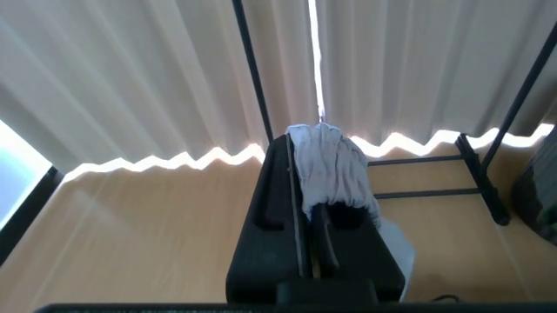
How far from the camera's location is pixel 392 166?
1167 mm

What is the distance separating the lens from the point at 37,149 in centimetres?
136.6

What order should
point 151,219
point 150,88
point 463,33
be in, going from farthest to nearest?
1. point 151,219
2. point 150,88
3. point 463,33

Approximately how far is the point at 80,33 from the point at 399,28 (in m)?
1.020

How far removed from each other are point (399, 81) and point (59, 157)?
163.0 cm

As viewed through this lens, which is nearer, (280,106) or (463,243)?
(463,243)

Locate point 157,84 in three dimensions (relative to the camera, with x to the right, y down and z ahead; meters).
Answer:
(-0.441, -0.270, 1.059)

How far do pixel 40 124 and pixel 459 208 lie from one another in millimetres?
1787

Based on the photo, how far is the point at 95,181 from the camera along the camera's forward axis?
146.0 cm

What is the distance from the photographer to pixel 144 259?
1.123 meters

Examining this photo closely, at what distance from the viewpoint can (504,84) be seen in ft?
3.169

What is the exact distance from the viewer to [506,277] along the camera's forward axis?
2.753 feet

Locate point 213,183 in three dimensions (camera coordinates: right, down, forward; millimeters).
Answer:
(-285, 119, 1299)

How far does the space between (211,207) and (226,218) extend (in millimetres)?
97

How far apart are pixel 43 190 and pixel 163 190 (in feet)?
2.188

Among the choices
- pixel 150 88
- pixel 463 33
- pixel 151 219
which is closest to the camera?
pixel 463 33

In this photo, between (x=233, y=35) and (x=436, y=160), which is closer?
(x=233, y=35)

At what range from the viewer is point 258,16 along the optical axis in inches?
33.90

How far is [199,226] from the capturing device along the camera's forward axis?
1.171 m

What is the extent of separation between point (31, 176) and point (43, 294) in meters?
0.622

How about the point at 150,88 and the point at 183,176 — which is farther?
the point at 183,176

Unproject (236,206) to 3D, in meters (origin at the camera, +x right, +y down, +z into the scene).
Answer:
(-0.168, 0.209, 1.198)

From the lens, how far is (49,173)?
4.829 ft
